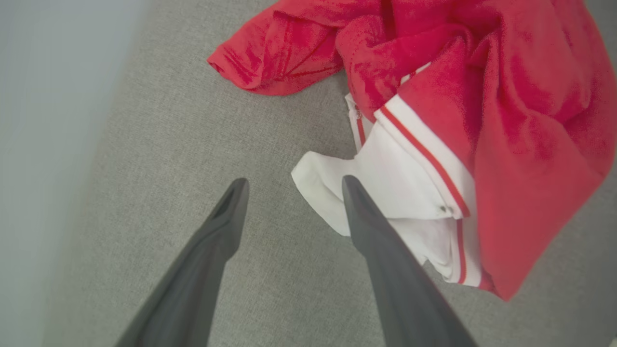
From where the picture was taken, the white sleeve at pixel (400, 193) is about 133 mm away.
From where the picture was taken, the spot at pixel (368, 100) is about 134 mm away.
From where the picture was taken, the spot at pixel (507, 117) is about 100 mm away.
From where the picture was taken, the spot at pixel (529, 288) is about 159 mm away.
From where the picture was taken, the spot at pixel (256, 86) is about 169 mm away.
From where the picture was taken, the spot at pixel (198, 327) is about 61 mm away.
